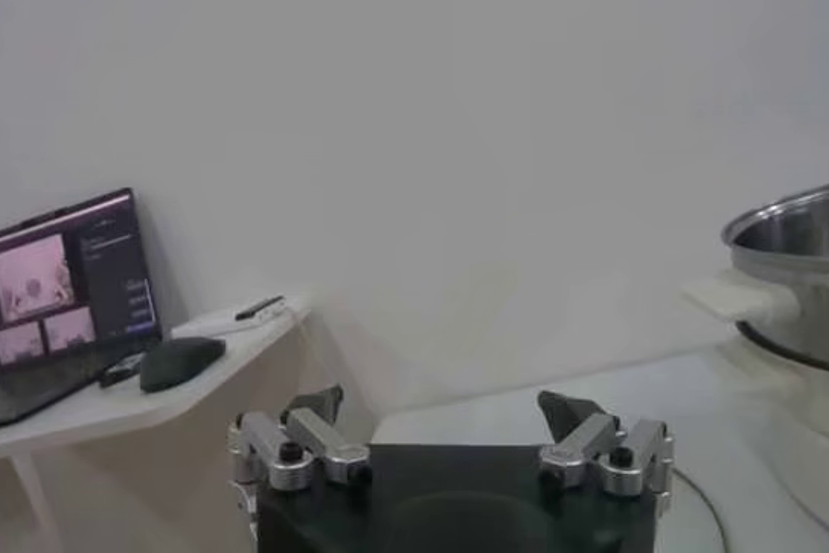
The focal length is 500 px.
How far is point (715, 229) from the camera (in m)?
0.647
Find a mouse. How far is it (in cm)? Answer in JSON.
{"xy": [182, 357], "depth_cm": 49.8}
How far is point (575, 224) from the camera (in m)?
0.677
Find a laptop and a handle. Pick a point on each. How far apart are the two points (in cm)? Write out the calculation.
Laptop: at (60, 274), depth ~ 82.6 cm
Handle: at (736, 296), depth ~ 34.0 cm
Difference across the image ~ 81.8 cm
Depth difference = 82.6 - 34.0 = 48.6 cm
Distance = sqrt(difference across the image**2 + depth difference**2) = sqrt(81.8**2 + 48.6**2) = 95.1 cm
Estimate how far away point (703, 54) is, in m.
0.606
